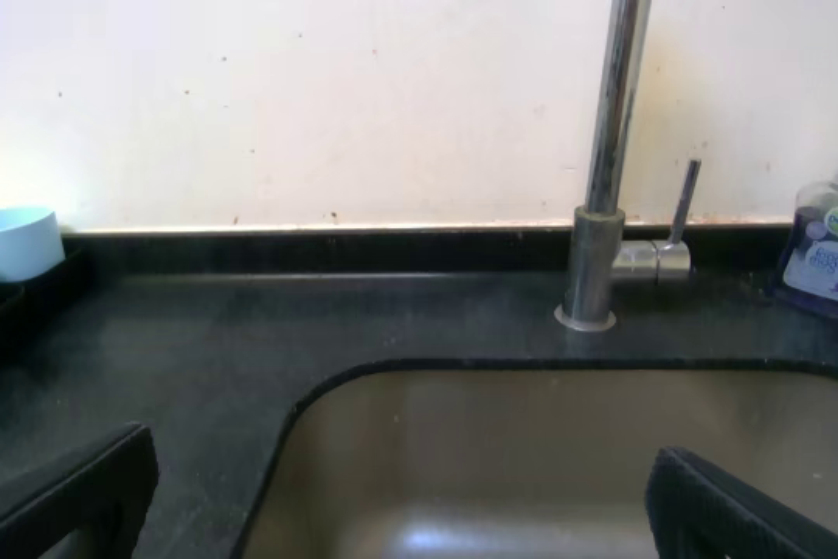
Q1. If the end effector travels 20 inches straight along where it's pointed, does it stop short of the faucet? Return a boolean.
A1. false

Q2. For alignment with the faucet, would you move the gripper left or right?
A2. right

